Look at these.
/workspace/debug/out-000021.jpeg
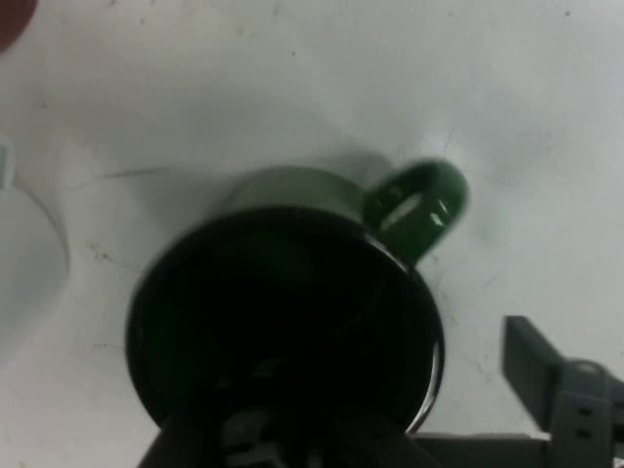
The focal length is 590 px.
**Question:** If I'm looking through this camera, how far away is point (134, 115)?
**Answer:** 221 mm.

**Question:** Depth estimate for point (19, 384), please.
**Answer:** 261 mm.

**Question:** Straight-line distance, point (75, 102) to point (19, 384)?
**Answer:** 129 mm.

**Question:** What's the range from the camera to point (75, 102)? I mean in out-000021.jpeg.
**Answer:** 220 mm.

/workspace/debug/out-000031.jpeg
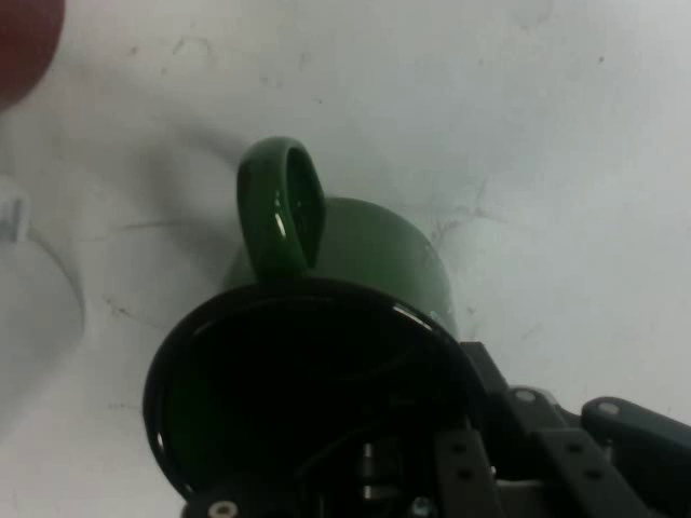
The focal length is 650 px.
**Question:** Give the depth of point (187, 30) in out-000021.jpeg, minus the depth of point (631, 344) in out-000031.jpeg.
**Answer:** -37 mm.

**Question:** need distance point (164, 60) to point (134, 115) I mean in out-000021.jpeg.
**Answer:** 24 mm.

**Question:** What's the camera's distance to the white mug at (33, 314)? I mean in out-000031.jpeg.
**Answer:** 240 mm.

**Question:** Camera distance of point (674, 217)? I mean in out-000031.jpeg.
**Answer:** 232 mm.

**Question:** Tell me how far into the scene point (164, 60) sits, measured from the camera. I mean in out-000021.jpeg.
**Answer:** 213 mm.

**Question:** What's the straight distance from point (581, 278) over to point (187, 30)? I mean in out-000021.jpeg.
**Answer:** 175 mm.

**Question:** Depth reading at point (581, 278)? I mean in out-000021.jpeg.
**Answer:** 232 mm.

